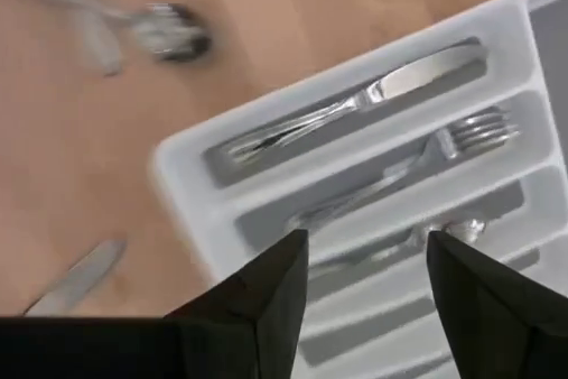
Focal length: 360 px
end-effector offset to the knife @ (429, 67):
right: 5.8 cm, up: 3.9 cm, forward: 18.0 cm
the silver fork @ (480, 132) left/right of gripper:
right
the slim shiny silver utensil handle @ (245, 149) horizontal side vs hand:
left
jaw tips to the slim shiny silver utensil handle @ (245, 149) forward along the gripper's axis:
15.5 cm
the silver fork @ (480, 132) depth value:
28.1 cm
